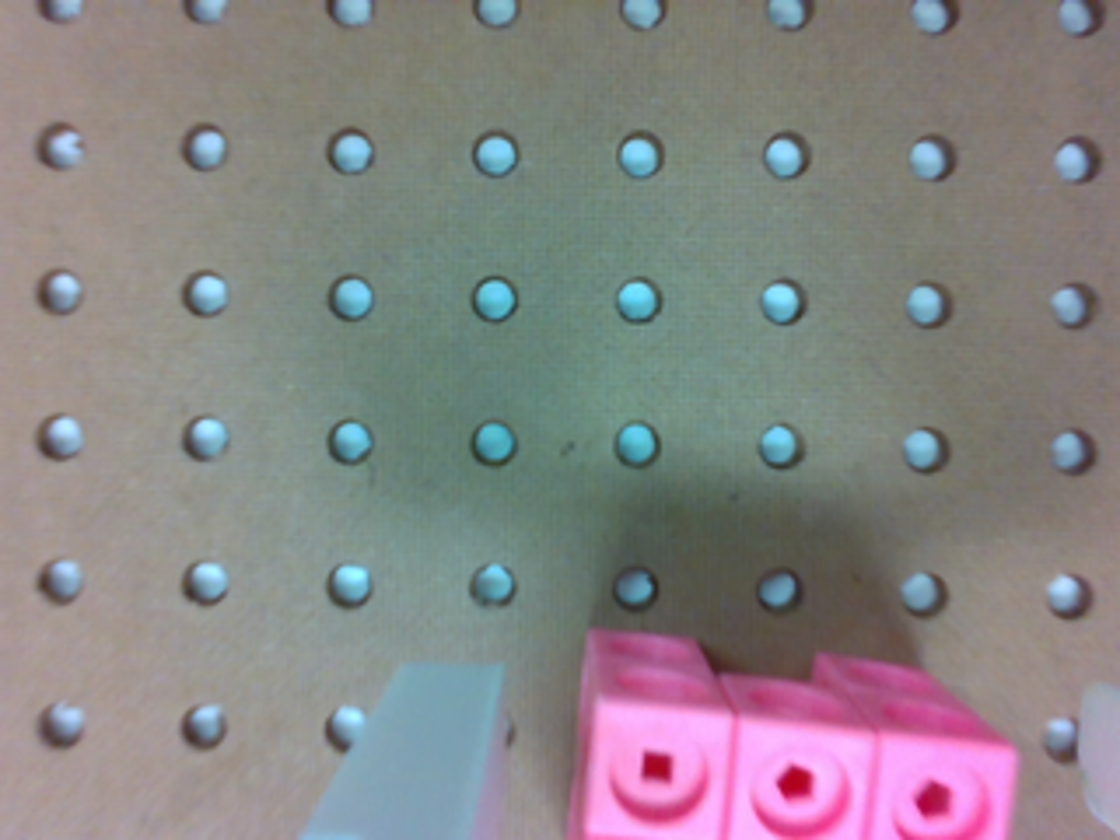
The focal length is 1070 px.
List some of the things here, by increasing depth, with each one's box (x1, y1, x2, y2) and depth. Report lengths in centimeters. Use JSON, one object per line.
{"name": "pink plastic block", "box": [567, 630, 732, 840], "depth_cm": 15.0}
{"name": "pink plastic block", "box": [721, 676, 875, 840], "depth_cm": 15.0}
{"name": "pink plastic block", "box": [816, 654, 1018, 840], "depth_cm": 15.1}

